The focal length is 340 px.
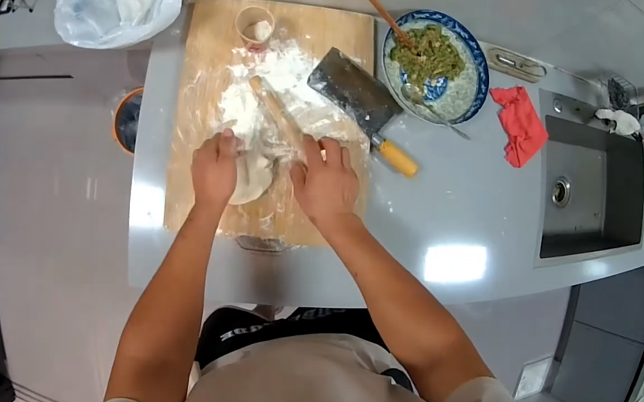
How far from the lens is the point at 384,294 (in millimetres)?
445

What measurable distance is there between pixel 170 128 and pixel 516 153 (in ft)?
2.426

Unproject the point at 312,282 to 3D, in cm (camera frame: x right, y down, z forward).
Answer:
(-1.6, 16.5, 67.4)

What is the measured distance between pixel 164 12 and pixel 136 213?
373 mm

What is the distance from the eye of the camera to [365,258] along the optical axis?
18.48 inches

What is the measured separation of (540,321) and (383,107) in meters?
2.061

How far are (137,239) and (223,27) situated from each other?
434 millimetres

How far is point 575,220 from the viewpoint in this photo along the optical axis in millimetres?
1014

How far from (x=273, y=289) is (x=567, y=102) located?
881 mm

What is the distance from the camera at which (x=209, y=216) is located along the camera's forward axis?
0.458 metres

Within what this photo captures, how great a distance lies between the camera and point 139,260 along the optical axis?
0.563 metres

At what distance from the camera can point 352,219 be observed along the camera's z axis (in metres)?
0.510

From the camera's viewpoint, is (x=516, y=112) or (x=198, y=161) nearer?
(x=198, y=161)

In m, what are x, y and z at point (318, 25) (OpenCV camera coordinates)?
(-0.003, -0.335, 0.596)

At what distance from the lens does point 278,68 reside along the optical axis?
58.7cm

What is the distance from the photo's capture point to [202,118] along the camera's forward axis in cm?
56.7

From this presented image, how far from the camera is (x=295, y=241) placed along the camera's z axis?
617 millimetres

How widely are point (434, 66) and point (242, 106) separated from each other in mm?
384

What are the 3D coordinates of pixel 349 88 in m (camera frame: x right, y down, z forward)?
(0.053, -0.207, 0.605)
